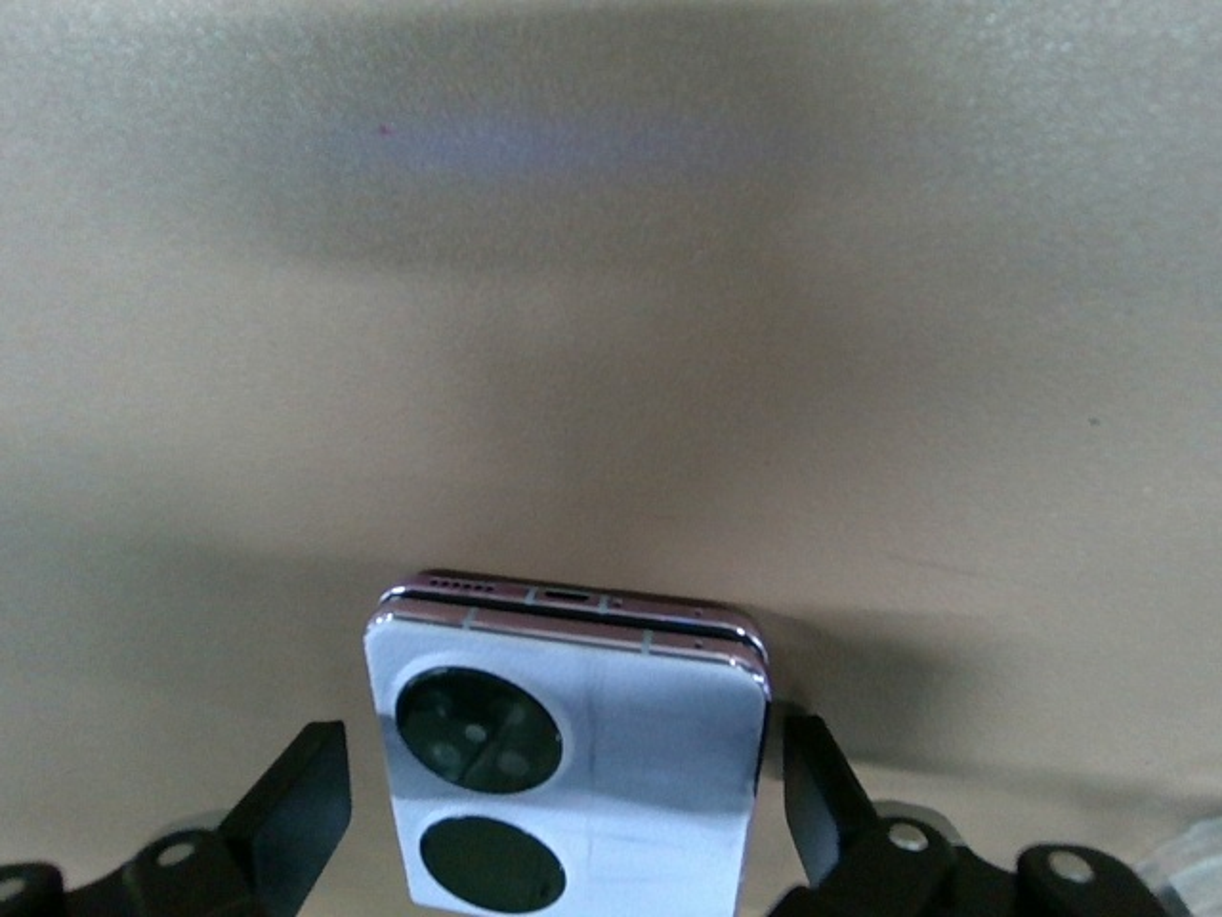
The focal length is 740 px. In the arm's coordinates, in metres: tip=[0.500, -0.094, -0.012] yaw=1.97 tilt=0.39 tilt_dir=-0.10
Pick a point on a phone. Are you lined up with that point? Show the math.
Phone: pixel (575, 767)
Going straight down, the gripper lands at: (566, 730)
Gap right in the picture ≈ 0.007 m
Gap up in the picture ≈ 0.012 m, after correcting for the viewing angle (in raw pixels, the point is below the landing spot)
Picture right, in the arm's axes = (cos(yaw), sin(yaw)) = (cos(1.97), sin(1.97)) = (-0.389, 0.921)
Picture up, in the arm's axes = (-sin(yaw), cos(yaw)) = (-0.921, -0.389)
Move = gap right * picture right + gap up * picture up = 0.007 * (-0.389, 0.921) + 0.012 * (-0.921, -0.389) = (-0.014, 0.002) m
New position = tip + move = (0.500, -0.094) + (-0.014, 0.002) = (0.486, -0.092) m
Distance to move = sqrt((-0.014)^2 + 0.002^2) = 0.014 m
Lined up (within 0.02 m)? 0.014 < 0.02, so yes
